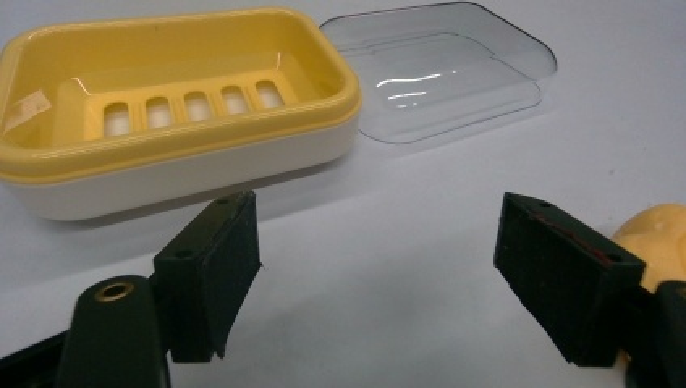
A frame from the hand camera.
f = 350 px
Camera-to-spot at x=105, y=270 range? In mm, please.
195
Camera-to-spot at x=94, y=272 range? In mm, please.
194
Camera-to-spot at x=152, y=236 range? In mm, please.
212
